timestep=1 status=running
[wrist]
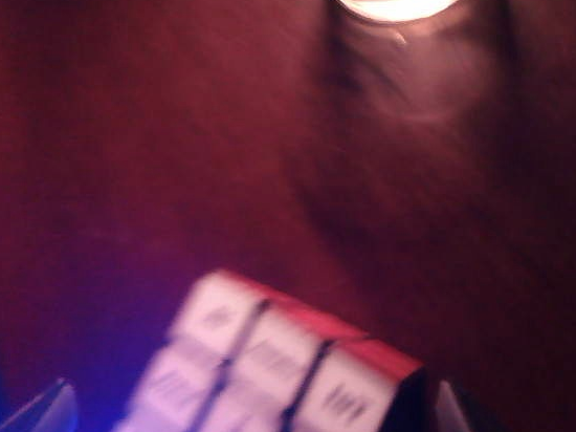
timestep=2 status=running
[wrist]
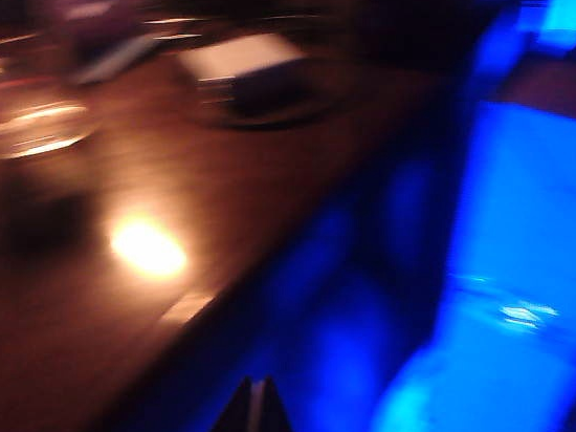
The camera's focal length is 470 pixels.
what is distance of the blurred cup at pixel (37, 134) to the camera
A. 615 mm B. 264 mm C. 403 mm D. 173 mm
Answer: C
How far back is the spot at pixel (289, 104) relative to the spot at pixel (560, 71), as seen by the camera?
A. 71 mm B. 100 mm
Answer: A
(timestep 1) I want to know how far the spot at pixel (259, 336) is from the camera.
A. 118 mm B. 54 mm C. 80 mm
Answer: A
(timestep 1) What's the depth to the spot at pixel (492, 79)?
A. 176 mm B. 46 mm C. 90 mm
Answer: A
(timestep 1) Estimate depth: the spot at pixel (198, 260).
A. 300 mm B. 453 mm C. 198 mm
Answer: C
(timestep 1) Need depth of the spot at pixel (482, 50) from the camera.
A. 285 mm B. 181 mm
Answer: B
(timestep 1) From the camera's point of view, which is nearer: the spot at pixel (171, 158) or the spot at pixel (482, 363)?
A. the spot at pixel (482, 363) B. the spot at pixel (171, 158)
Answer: A
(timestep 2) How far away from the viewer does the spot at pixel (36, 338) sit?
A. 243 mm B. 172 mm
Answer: A
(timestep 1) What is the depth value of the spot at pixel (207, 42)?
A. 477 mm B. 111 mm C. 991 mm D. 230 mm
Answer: D
